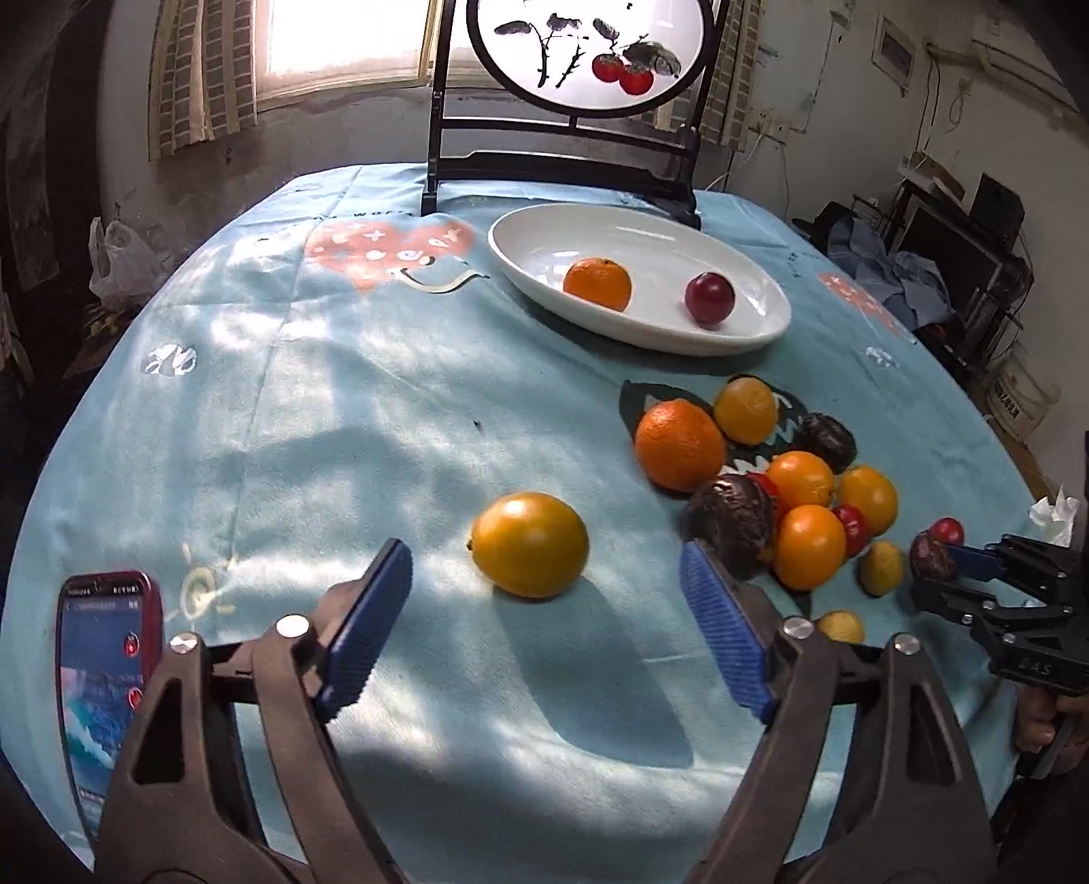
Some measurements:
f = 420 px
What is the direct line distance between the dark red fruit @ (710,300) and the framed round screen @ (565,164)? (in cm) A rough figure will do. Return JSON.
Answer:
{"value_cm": 33}
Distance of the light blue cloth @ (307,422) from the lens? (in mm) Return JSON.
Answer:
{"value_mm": 186}
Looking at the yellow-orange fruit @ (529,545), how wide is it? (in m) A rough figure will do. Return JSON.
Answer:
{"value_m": 0.04}
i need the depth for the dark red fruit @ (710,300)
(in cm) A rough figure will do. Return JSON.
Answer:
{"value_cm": 28}
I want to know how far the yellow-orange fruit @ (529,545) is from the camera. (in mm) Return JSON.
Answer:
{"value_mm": 134}
